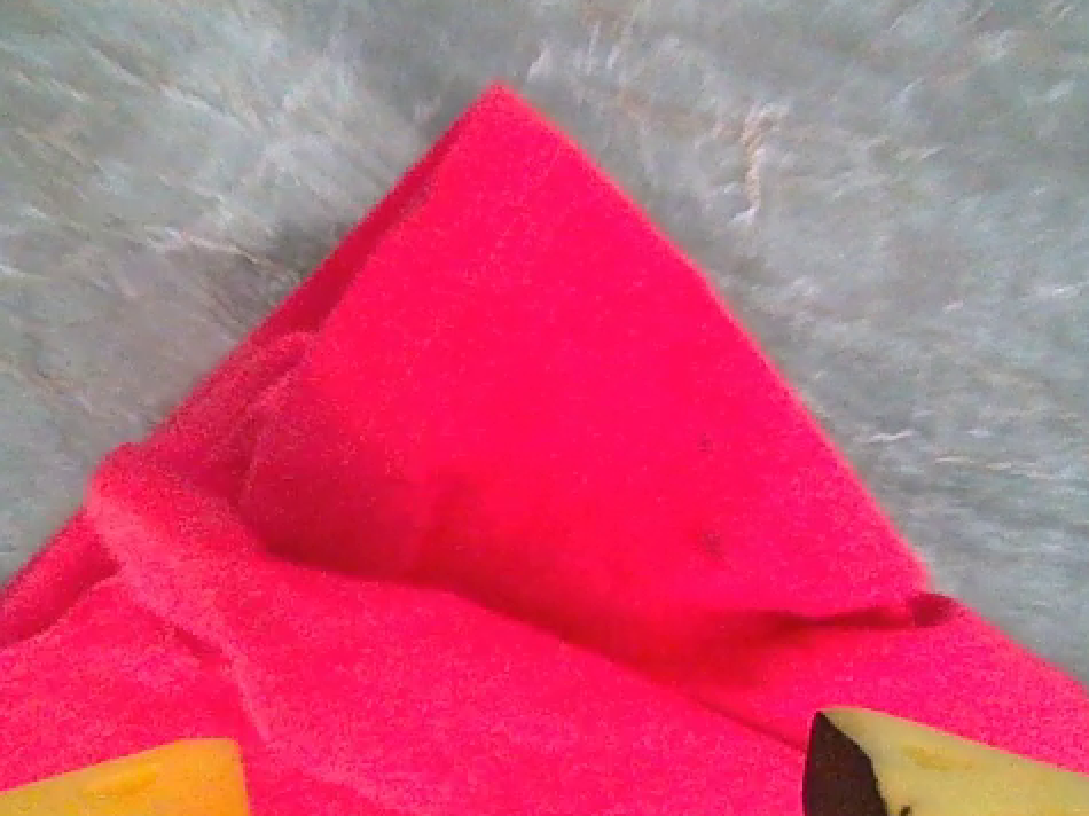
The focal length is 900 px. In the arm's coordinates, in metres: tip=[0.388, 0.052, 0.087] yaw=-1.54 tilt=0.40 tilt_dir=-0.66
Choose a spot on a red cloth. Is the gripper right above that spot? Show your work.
Red cloth: at (514, 567)
Where the gripper would land: (422, 564)
Offset right in the image ≈ 0.018 m
Offset up in the image ≈ -0.003 m
Image right, in the arm's axes = (cos(yaw), sin(yaw)) = (cos(-1.54), sin(-1.54)) = (0.031, -1.000)
Image up, in the arm's axes = (-sin(yaw), cos(yaw)) = (1.000, 0.031)
Move = offset right · image right + offset up · image up = 0.018 · (0.031, -1.000) + (-0.003) · (1.000, 0.031) = (-0.002, -0.018) m
New position = tip + move = (0.388, 0.052) + (-0.002, -0.018) = (0.386, 0.034) m
Distance to move = √((-0.002)² + (-0.018)²) = 0.018 m
Lined up (within 0.02 m)? 0.018 < 0.02, so yes
